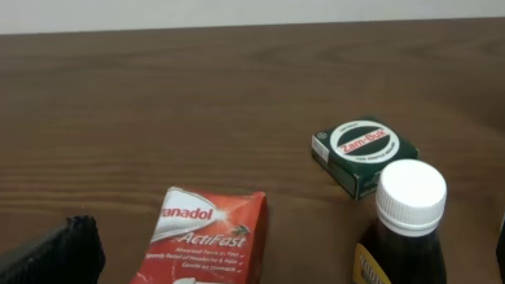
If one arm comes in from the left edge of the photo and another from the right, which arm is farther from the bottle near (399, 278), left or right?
left
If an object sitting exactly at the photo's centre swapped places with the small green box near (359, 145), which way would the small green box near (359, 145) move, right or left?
left
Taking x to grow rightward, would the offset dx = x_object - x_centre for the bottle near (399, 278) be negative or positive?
positive
